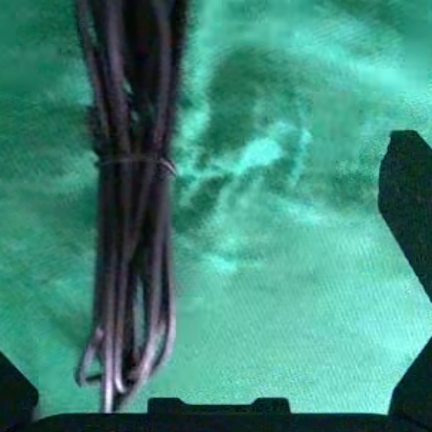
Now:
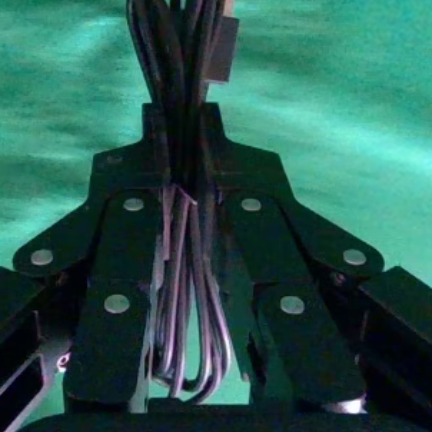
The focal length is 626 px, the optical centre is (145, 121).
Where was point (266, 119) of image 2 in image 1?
[347, 76]
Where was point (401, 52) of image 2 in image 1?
out of view
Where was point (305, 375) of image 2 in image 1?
on the gripper
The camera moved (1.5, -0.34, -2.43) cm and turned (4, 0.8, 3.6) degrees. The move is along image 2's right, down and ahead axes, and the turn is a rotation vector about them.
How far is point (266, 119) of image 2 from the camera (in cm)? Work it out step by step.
In image 1: (347, 76)
Lens distortion: small
With the camera's turn undone = (347, 76) rotated by (-4, -0.8, -3.6) degrees = (335, 108)
Disparity in x = 335 − 266 = 69 px
Pixels from centre = 335 − 145 = 190 px
Depth = (focal length × move right − pixels from centre × move ahead) ÷ disparity = (626 × 1.5 − 190 × (-2.43)) ÷ 69 = (939 − (-461.7)) ÷ 69 = 1400.7 ÷ 69 = 20.3 cm
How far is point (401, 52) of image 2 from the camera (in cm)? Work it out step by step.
In image 1: out of view, so can't triangulate
Depth ≈ 20.7 cm
